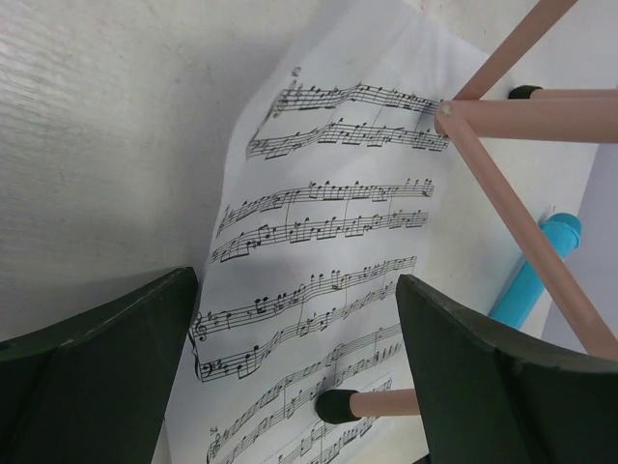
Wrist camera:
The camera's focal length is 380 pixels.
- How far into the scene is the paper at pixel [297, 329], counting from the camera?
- 20.6 cm.
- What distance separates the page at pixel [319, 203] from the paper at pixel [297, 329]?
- 6.9 cm.
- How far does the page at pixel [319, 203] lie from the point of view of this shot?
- 19.6 cm.
